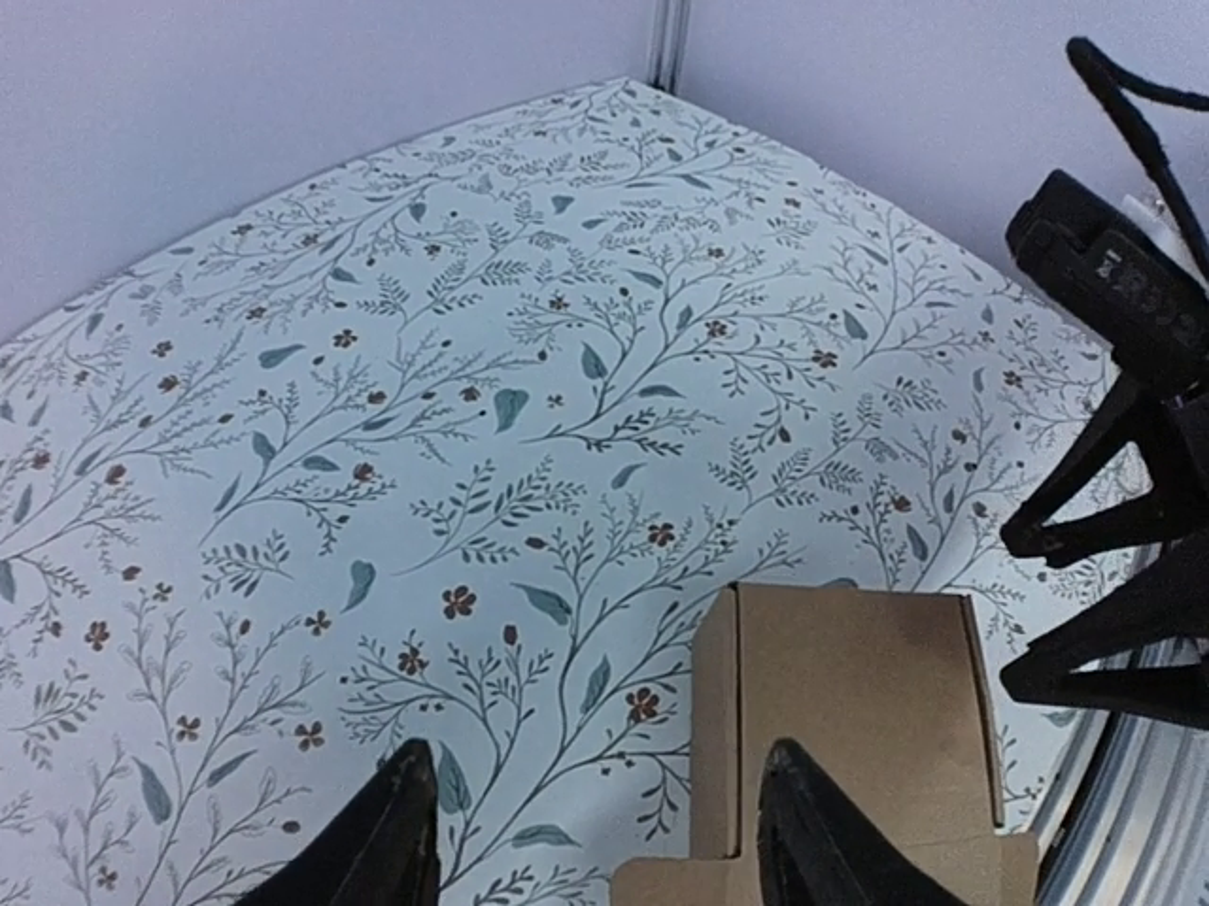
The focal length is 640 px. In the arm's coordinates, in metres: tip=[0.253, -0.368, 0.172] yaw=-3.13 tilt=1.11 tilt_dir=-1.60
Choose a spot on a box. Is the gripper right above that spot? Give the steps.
Box: at (871, 678)
Going straight down, the gripper lands at: (564, 840)
Error right in the image ≈ 0.110 m
Error up in the image ≈ 0.050 m
Image right, in the arm's axes = (cos(yaw), sin(yaw)) = (cos(-3.13), sin(-3.13)) = (-1.000, -0.012)
Image up, in the arm's axes = (-sin(yaw), cos(yaw)) = (0.012, -1.000)
Move = error right × image right + error up × image up = 0.110 × (-1.000, -0.012) + 0.050 × (0.012, -1.000) = (-0.109, -0.051) m
New position = tip + move = (0.253, -0.368) + (-0.109, -0.051) = (0.144, -0.419) m
Distance to move = √((-0.109)² + (-0.051)²) = 0.120 m
Lined up (within 0.02 m)? 0.120 ≥ 0.02, so no
